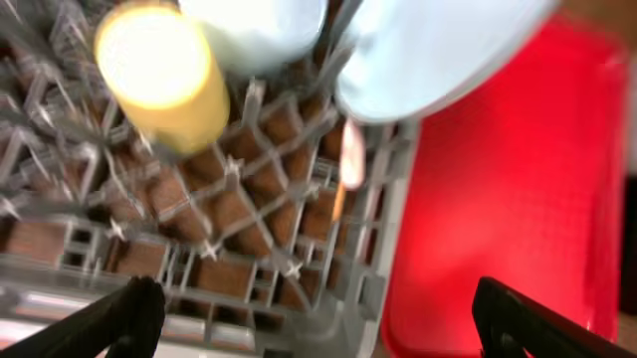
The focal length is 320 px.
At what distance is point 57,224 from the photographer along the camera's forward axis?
0.245 metres

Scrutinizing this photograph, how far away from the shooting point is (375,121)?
223 mm

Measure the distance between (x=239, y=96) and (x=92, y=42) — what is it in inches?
4.72

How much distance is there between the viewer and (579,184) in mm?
391

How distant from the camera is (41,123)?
0.241 meters

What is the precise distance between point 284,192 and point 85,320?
0.758 feet

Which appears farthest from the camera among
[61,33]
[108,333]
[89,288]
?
[61,33]

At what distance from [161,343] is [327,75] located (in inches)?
8.59

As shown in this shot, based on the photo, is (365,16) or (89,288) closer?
(89,288)

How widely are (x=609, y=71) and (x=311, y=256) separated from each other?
17.82 inches

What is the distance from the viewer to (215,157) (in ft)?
0.925

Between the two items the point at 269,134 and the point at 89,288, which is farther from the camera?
the point at 269,134

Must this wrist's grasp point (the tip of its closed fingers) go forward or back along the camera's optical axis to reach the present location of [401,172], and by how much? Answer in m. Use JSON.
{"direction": "forward", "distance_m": 0.129}

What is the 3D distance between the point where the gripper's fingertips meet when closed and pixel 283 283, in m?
0.199

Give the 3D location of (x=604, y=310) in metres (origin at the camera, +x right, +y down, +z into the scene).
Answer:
(0.336, 0.154, 0.377)

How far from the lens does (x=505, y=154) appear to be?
0.365 metres

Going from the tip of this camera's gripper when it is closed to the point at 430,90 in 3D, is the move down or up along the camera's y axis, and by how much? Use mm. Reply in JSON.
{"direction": "up", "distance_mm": 87}

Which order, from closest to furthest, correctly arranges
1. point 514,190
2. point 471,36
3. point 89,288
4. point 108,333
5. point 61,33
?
point 108,333
point 471,36
point 89,288
point 61,33
point 514,190

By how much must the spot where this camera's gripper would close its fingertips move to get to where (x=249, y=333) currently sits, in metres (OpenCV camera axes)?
(-0.047, 0.071, 0.123)

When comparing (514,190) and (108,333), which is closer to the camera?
(108,333)

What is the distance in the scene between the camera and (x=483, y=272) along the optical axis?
34.6 centimetres

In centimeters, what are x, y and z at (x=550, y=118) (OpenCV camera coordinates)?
(28.1, -7.4, 38.7)

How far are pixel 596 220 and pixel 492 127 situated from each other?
7.31 inches

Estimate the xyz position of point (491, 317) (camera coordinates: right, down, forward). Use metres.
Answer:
(0.046, 0.037, 0.085)

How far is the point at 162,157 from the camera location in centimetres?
20.9

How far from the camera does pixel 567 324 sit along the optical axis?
0.065 meters

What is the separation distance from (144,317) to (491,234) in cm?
35.5
